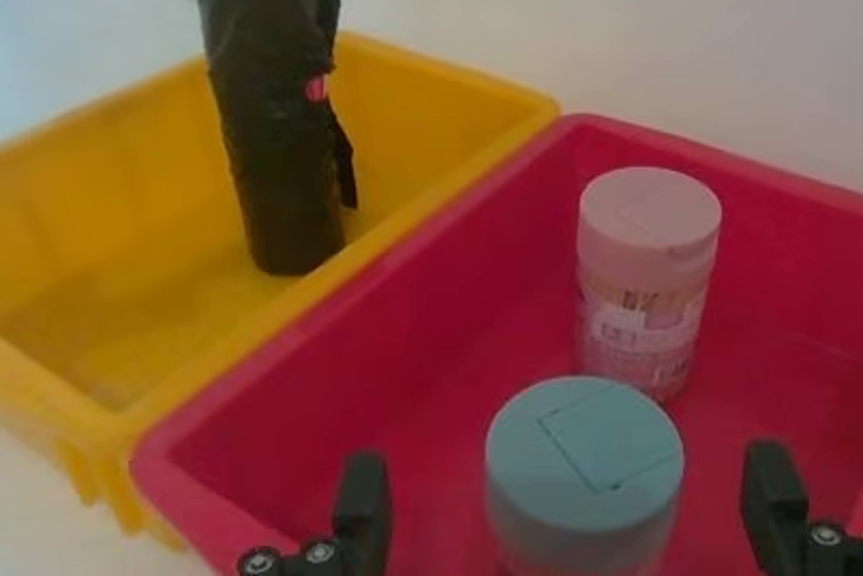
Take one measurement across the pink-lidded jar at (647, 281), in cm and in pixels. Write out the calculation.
True span ≈ 4.6 cm
Edges: (577, 271), (707, 290)
Apparent span = √((707 - 577)² + (290 - 271)²) = 131 px
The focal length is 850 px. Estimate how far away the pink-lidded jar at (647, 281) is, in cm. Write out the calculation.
Depth = focal length × true span / apparent span = 850 × 4.6 / 131 = 29.8 cm
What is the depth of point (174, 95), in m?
0.393
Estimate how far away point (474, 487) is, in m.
0.303
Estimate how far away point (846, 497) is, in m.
0.301
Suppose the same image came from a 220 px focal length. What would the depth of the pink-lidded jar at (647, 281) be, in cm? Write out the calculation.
Depth = focal length × true span / apparent span = 220 × 4.6 / 131 = 7.7 cm
